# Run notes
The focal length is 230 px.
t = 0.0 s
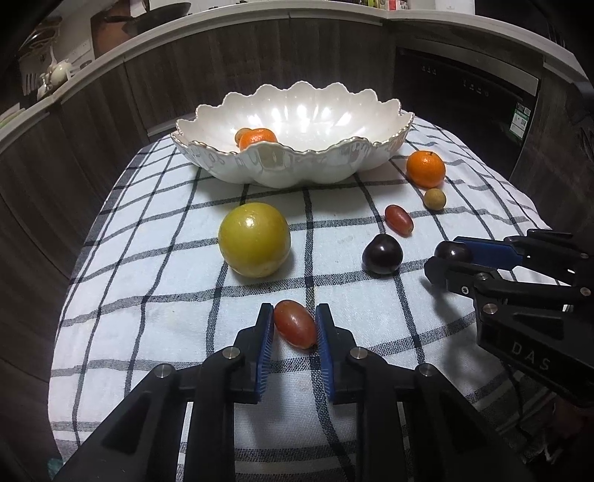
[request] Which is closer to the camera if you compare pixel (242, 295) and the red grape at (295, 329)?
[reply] red grape at (295, 329)
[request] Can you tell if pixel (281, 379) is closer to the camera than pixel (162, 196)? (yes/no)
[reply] Yes
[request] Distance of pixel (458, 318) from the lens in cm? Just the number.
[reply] 12.1
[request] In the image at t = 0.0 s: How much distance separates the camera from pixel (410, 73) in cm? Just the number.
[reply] 54.8
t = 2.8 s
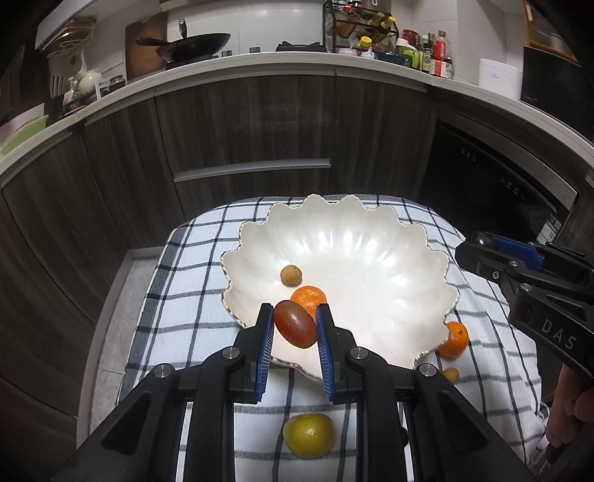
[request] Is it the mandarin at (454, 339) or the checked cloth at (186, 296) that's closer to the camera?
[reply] mandarin
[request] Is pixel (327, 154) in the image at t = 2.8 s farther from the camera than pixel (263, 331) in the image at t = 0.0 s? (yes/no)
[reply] Yes
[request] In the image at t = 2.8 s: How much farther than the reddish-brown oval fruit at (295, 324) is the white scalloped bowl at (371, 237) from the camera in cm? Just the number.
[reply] 23.7
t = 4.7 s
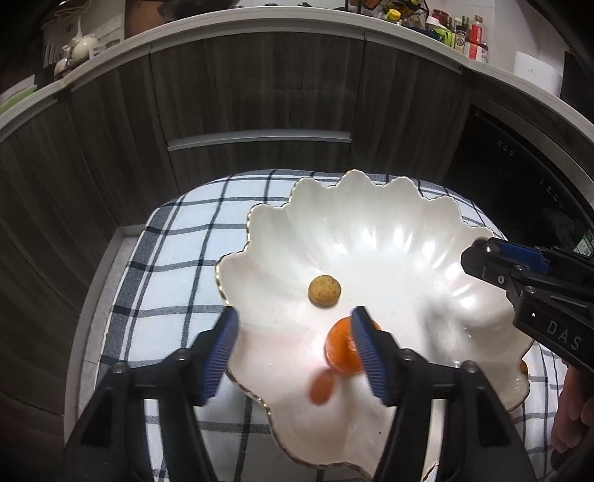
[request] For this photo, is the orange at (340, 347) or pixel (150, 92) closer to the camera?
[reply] orange at (340, 347)
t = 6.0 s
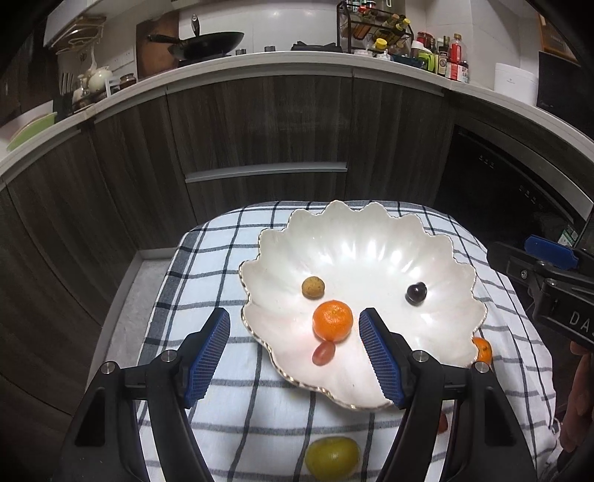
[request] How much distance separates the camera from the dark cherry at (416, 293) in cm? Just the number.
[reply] 25.7
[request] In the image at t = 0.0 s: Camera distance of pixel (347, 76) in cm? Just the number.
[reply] 66.0
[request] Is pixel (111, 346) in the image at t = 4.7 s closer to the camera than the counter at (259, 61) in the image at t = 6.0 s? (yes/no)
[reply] Yes
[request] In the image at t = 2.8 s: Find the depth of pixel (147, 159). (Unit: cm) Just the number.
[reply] 65.7
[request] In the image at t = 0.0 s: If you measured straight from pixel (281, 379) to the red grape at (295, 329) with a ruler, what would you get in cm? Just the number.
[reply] 3.2
